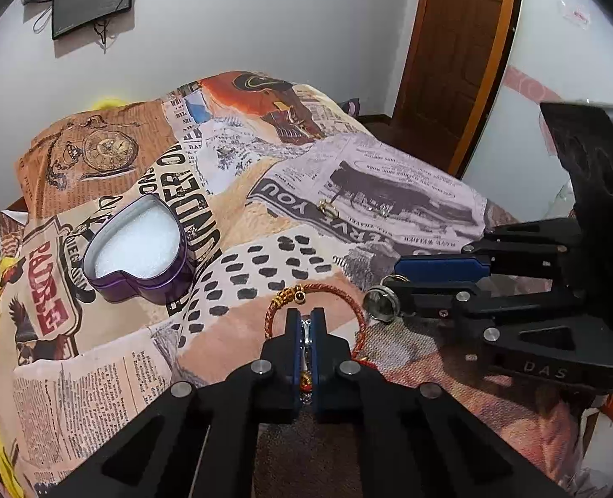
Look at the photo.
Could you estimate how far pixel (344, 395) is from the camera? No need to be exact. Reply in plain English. Depth: 7 centimetres.
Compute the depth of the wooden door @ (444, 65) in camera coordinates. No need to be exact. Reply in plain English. About 128 centimetres from the camera.
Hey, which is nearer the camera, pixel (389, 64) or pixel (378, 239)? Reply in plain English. Pixel (378, 239), I think.
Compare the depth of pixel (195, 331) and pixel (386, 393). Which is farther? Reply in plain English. Pixel (195, 331) lies farther out.
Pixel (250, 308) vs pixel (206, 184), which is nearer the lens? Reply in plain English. Pixel (250, 308) sits closer.
